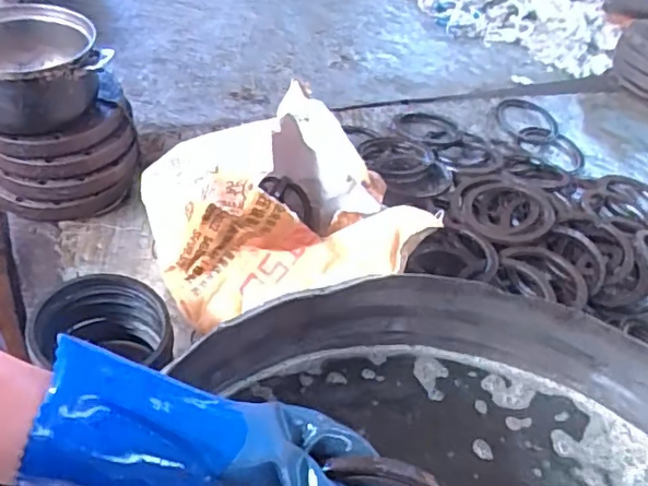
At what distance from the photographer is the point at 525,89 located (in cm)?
137.0

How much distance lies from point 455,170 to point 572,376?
58.3 centimetres

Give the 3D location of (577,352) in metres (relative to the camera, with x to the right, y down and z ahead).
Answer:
(0.213, 0.091, 0.545)

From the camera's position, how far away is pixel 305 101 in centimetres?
91.9

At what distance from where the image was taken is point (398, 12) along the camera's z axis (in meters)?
1.563

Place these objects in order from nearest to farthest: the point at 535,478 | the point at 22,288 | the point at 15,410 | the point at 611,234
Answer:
the point at 15,410, the point at 535,478, the point at 22,288, the point at 611,234

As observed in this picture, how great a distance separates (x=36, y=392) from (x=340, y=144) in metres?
0.622

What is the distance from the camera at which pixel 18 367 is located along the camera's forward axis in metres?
0.333

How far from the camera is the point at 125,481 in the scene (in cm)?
33.7

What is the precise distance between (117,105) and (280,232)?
0.373 meters

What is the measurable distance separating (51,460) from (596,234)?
89.0 centimetres

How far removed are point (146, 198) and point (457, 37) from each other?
873 millimetres

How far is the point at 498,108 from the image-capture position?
1.280m

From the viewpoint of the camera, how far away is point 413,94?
1340 mm

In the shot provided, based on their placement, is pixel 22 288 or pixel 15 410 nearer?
pixel 15 410

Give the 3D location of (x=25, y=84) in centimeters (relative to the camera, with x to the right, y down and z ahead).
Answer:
(-40.5, -21.5, 81.6)

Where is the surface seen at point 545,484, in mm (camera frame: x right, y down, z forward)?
(179, 195, 529)

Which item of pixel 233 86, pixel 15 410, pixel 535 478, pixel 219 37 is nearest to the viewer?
pixel 15 410

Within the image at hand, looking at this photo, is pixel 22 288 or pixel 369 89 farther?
pixel 369 89

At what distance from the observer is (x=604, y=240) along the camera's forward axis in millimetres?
1000

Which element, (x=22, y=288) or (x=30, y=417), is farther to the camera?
(x=22, y=288)

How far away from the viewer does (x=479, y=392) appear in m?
0.572

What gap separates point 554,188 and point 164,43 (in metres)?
0.902
